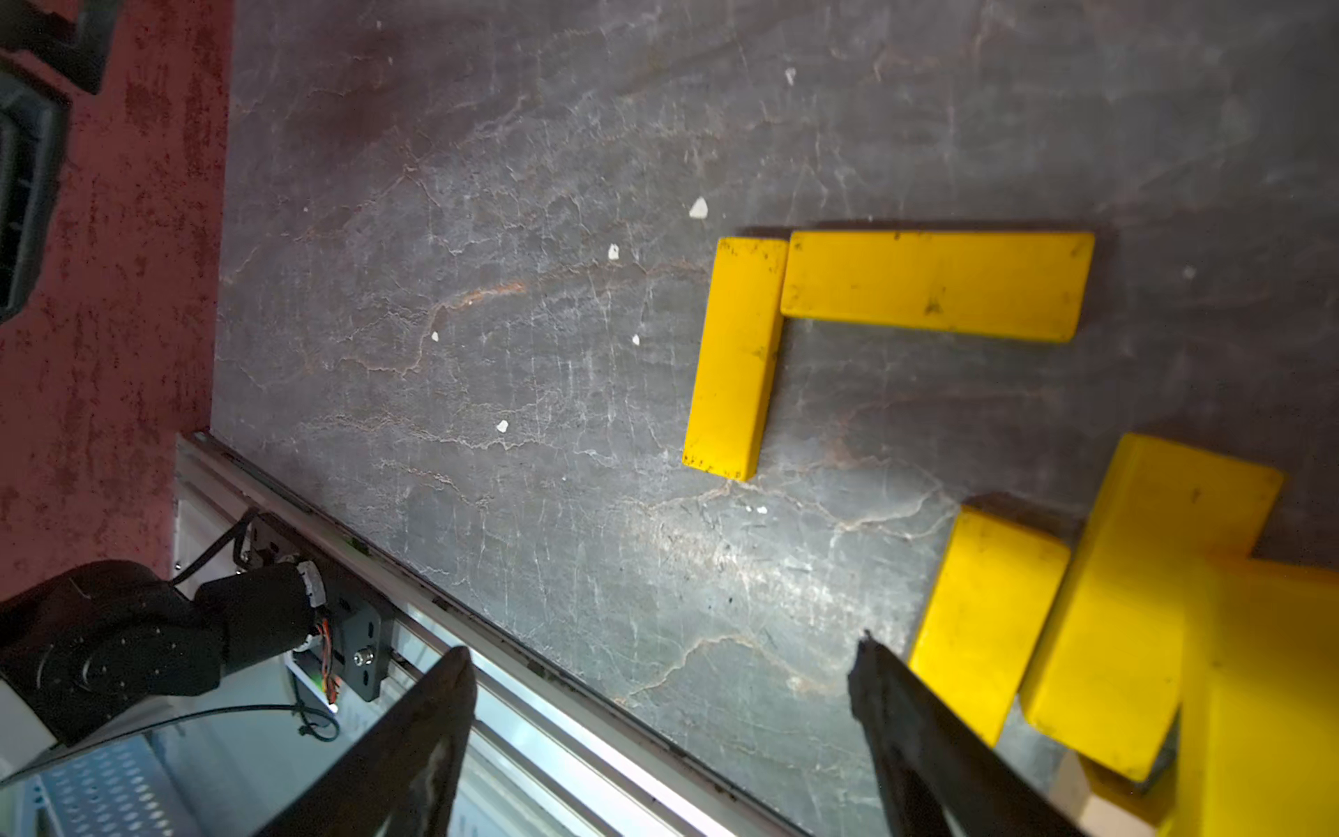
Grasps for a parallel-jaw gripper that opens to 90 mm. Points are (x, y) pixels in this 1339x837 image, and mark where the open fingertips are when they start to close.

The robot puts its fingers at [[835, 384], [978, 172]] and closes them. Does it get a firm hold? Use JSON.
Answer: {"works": true}

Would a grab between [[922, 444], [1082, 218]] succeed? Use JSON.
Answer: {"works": false, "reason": "off_balance"}

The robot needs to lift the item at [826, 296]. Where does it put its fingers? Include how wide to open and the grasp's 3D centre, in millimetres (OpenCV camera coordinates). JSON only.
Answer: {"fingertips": [[856, 358], [882, 208]], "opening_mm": 53, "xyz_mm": [78, -44, 178]}

